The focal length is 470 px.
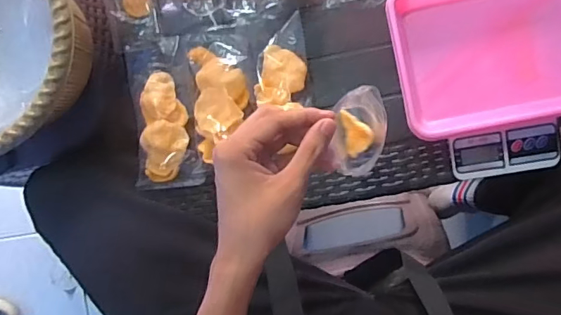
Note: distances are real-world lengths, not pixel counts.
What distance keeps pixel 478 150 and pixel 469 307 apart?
190mm

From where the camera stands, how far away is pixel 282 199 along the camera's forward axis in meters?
0.363

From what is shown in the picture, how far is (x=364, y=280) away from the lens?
1.962 ft

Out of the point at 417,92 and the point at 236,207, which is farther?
the point at 417,92

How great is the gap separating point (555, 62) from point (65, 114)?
0.627 m

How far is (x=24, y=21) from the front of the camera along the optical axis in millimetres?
612

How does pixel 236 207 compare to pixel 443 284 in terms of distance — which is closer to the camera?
pixel 236 207

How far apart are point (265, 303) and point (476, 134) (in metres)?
0.319

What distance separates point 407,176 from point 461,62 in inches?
6.21

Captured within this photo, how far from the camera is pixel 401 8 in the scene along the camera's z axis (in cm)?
55.2

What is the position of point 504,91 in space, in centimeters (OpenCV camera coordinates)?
(27.0, -8.0, 54.9)

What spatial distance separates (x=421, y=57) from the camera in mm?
565

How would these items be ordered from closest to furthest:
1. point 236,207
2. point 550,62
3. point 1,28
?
point 236,207 < point 550,62 < point 1,28

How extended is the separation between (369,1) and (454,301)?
38.5 centimetres

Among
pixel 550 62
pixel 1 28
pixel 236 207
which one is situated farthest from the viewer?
pixel 1 28

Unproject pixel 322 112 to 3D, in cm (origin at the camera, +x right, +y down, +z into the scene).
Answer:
(3.5, -3.7, 38.4)

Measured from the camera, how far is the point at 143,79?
2.160ft

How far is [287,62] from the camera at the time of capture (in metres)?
0.601

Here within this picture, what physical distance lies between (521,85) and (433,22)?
0.128 meters

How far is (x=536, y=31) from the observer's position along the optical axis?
0.534 m

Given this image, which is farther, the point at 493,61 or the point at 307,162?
the point at 493,61

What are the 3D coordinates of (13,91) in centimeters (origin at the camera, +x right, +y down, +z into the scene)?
(-32.4, -8.1, 60.9)

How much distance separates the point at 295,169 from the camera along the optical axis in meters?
0.366
